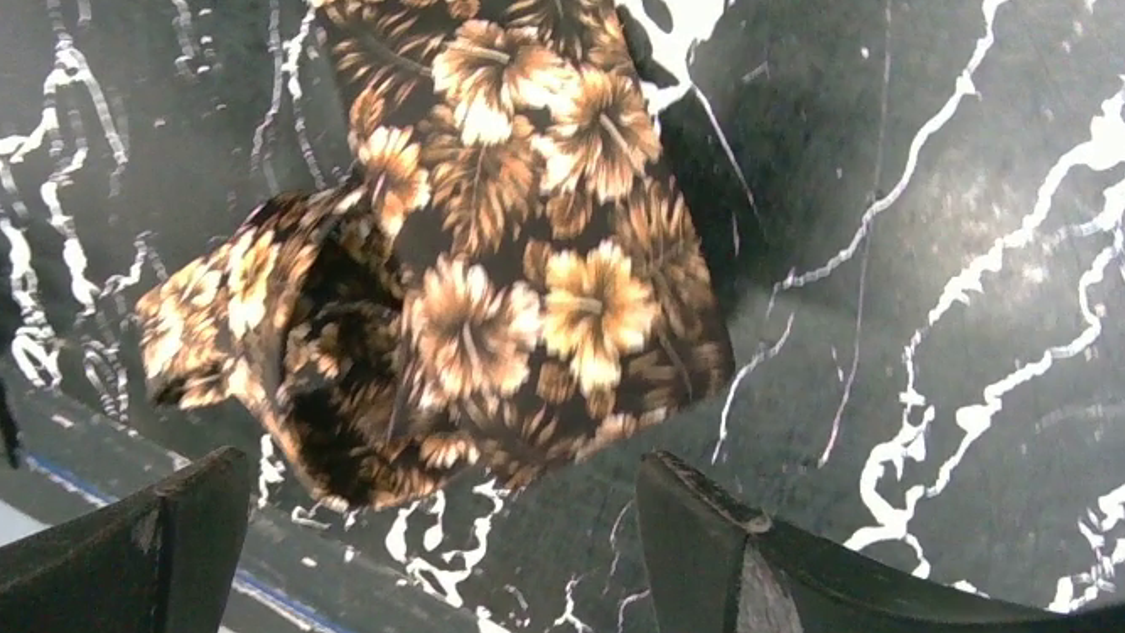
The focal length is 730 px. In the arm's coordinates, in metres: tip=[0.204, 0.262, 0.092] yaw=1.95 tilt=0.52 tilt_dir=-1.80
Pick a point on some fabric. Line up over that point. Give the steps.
Fabric: pixel (447, 313)
Where the gripper would land: (474, 418)
Error right in the picture ≈ -0.010 m
Error up in the picture ≈ 0.020 m
Picture right, in the arm's axes = (cos(yaw), sin(yaw)) = (cos(1.95), sin(1.95)) = (-0.370, 0.929)
Picture up, in the arm's axes = (-sin(yaw), cos(yaw)) = (-0.929, -0.370)
Move = error right × picture right + error up × picture up = -0.010 × (-0.370, 0.929) + 0.020 × (-0.929, -0.370) = (-0.015, -0.017) m
Goal = tip + move = (0.204, 0.262) + (-0.015, -0.017) = (0.189, 0.245) m
Distance to move = √((-0.015)² + (-0.017)²) = 0.023 m
Lined up before moving (within 0.02 m)? 0.023 ≥ 0.02, so no
